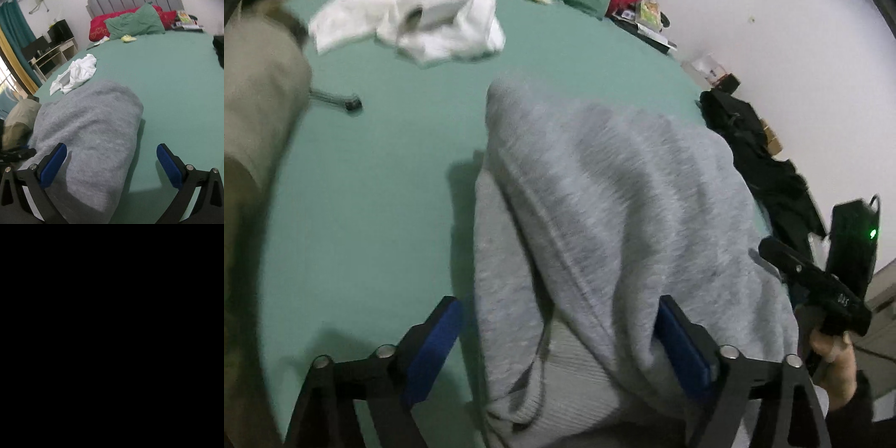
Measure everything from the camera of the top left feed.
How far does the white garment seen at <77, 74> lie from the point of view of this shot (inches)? It's roughly 15.0 inches from the lens.
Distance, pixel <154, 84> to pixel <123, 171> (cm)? I'd say 21.7 centimeters.
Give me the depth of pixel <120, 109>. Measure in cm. It's roughly 14.0 centimeters from the lens.
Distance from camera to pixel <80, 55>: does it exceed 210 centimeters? No
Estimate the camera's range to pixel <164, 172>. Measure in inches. 4.6 inches or so.
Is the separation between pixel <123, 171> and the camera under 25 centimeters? Yes
